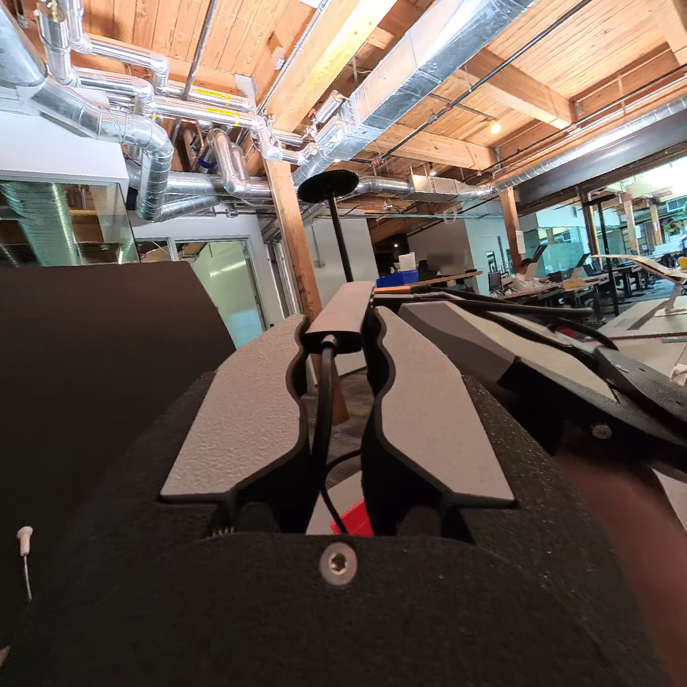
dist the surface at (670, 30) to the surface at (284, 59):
3.76 m
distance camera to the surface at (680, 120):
4.23 m
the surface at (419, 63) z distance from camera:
2.17 m
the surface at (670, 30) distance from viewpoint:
3.09 m
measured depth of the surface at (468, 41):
2.02 m
